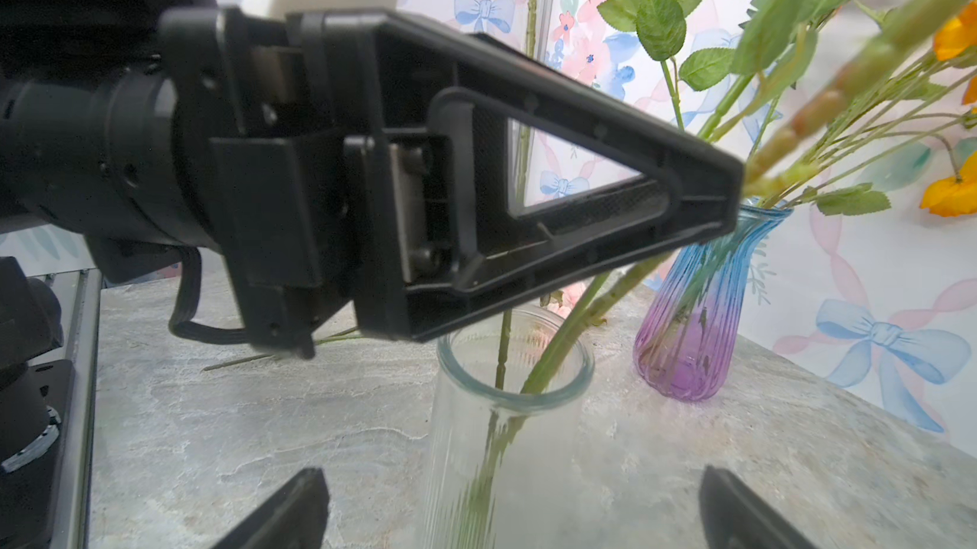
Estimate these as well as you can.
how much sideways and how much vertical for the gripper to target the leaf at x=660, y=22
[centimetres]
Translate 13.7 cm right and 10.9 cm up.
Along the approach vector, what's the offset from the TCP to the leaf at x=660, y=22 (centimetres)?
Roughly 34.9 cm.
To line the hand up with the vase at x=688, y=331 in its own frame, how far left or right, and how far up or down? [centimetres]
Go 19.8 cm right and 17.5 cm down.
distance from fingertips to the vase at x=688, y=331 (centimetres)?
39.9 cm, roughly.
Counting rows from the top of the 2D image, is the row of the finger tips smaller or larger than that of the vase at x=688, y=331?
The row number is larger for the finger tips.
